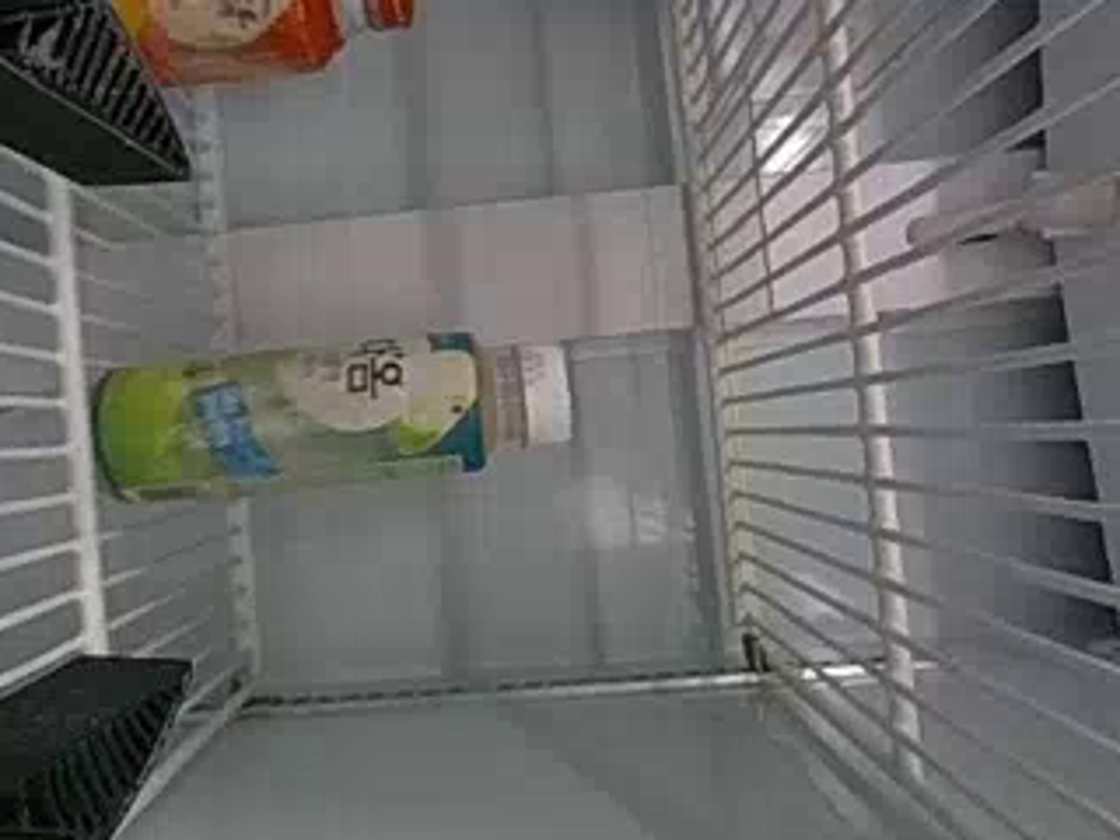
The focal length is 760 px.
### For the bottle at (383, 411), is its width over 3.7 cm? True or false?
true

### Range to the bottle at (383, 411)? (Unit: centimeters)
Roughly 27.4 cm.

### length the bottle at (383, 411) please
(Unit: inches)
It comes to about 6.9 in.

